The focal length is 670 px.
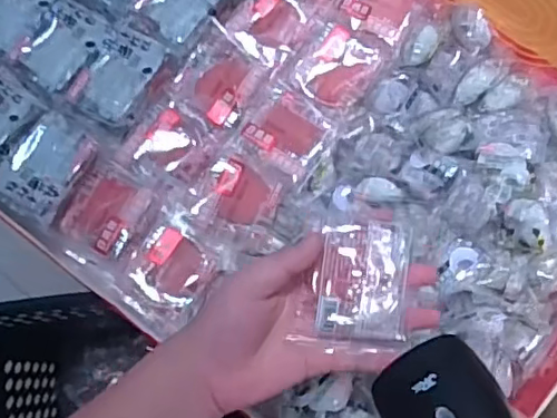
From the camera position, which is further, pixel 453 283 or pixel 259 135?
pixel 259 135

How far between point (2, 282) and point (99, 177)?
3.776 ft

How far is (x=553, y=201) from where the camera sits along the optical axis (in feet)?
1.888

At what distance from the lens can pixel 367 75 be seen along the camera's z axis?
64.6 cm

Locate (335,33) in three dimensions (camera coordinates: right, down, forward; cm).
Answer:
(5.6, -17.0, 65.1)

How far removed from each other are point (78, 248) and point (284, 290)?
0.308m

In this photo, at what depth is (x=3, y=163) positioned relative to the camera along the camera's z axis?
0.640m

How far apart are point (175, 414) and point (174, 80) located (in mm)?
350

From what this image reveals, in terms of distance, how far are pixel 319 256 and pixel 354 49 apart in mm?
300

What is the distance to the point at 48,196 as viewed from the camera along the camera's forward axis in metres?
0.620

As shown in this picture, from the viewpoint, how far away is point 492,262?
583 millimetres

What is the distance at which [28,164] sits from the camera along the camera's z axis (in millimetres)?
634

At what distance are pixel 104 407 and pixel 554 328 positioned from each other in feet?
1.265

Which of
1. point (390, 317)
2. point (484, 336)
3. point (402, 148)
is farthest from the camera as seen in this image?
point (402, 148)

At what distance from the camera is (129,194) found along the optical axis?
649 mm

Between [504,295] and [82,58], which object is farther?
[82,58]

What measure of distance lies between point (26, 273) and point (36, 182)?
3.710 feet

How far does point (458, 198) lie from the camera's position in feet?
1.901

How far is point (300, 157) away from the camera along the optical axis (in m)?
0.634

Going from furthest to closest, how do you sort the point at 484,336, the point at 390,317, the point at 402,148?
the point at 402,148, the point at 484,336, the point at 390,317

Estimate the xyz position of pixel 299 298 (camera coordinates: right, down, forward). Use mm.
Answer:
(14, 59, 445)

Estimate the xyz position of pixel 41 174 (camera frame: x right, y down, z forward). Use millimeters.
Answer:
(-214, -31, 628)
